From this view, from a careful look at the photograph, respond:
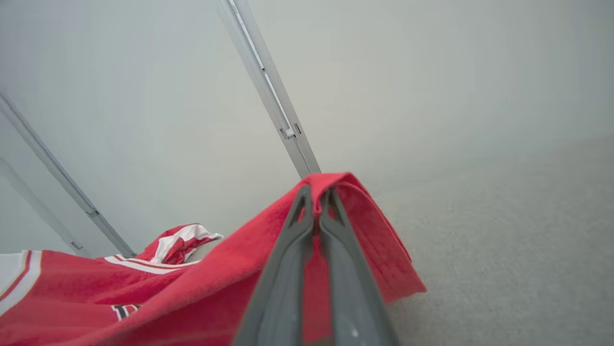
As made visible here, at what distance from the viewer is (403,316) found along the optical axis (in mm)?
218

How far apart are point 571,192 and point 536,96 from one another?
1.397 ft

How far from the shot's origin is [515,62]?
0.526m

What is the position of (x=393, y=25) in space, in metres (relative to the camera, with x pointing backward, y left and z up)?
(-0.548, -0.205, 0.344)

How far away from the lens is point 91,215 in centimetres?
103.1

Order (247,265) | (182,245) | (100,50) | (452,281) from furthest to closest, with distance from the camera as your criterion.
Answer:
(100,50) → (182,245) → (452,281) → (247,265)

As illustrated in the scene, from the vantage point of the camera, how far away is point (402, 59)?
0.573 m

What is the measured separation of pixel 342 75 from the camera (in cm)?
61.6

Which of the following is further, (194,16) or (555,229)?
(194,16)

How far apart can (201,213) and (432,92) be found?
34.68 inches

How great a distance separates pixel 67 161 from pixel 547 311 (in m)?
1.426

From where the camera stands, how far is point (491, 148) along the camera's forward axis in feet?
2.005

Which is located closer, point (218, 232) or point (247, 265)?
point (247, 265)

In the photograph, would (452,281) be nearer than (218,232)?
Yes

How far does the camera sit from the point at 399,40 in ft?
1.831

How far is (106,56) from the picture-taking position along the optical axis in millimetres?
717

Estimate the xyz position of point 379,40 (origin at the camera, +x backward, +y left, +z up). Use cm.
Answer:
(-56.7, -17.6, 31.8)

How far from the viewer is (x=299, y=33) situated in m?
0.596

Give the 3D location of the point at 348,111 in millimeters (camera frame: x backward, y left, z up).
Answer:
(-651, -116, 164)

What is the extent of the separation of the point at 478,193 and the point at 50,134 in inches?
55.52

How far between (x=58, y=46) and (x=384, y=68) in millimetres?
1034

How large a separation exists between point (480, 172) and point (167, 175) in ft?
3.106

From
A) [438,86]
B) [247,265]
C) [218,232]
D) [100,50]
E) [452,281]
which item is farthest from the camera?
[218,232]
